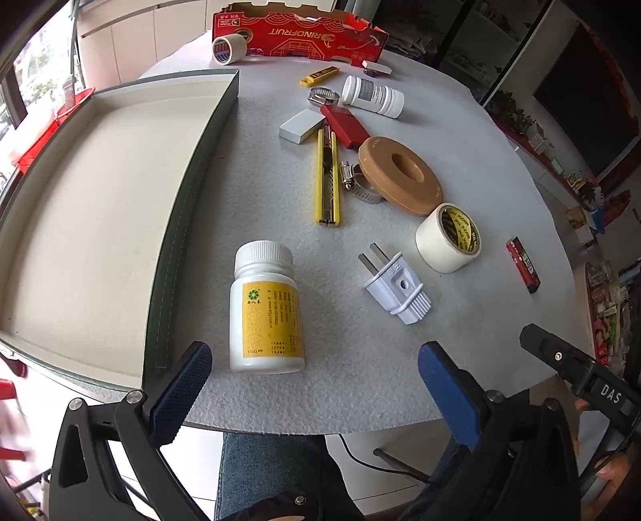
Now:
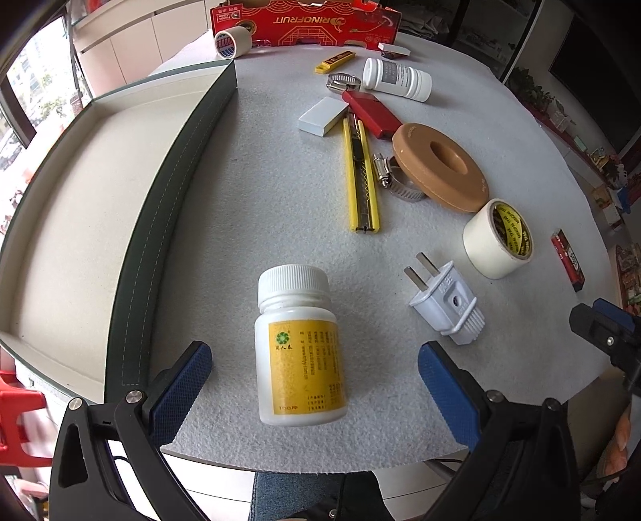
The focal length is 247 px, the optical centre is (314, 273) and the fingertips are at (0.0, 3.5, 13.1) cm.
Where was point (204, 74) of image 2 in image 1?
[209, 80]
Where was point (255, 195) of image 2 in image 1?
[236, 189]
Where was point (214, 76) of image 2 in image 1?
[221, 84]
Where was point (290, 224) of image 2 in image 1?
[264, 215]
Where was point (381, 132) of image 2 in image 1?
[350, 143]
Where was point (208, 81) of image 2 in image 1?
[213, 88]
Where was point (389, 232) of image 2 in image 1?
[348, 227]
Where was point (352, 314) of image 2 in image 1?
[312, 290]
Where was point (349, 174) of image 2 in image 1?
[318, 177]
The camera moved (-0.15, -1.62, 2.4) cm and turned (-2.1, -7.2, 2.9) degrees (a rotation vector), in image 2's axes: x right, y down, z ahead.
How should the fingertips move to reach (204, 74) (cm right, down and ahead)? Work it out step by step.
Match in image 1: (209, 80)
Lens distortion: too large to triangulate
Depth ≈ 17.1 cm
Right of the camera ≈ -11.2 cm
Down from the camera ≈ -20.4 cm
Offset = (right, down, depth) - fingertips = (-11.2, -20.4, 17.1) - (0.0, 3.5, 13.1) = (-11.2, -23.9, 4.0) cm
Between the fingers? no
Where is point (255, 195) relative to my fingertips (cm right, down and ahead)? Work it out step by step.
Match in image 1: (236, 189)
Lens distortion: too large to triangulate
Depth ≈ 14.6 cm
Right of the camera ≈ -3.7 cm
Down from the camera ≈ -4.9 cm
Offset = (right, down, depth) - fingertips = (-3.7, -4.9, 14.6) - (0.0, 3.5, 13.1) = (-3.7, -8.4, 1.5) cm
Between the fingers? no
